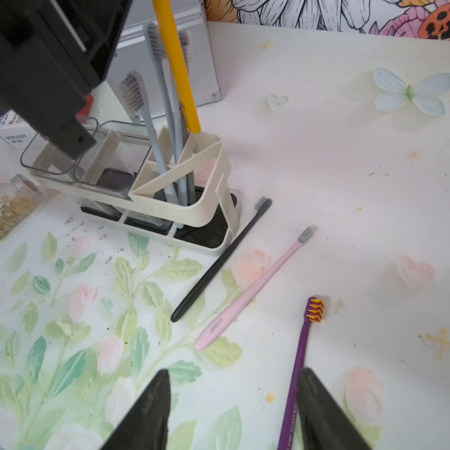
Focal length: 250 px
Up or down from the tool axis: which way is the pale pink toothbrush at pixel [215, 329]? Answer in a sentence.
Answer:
In the gripper's frame, pointing straight at the pale pink toothbrush at pixel [215, 329] requires the gripper to move down.
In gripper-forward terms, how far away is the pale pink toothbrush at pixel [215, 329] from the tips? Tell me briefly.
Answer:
14.7 centimeters.
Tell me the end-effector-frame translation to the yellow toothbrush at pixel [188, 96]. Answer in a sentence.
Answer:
The move is 3.7 centimeters left, 9.0 centimeters up and 16.2 centimeters forward.
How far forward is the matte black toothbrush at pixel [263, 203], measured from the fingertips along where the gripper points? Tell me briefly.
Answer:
25.1 centimeters in the pointing direction.
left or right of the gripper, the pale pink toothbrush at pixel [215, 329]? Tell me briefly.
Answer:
left
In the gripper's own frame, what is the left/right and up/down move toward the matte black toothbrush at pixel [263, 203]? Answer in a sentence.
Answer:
To line the gripper up with the matte black toothbrush at pixel [263, 203] in its own frame, it should move 3.7 centimeters right and 2.6 centimeters down.
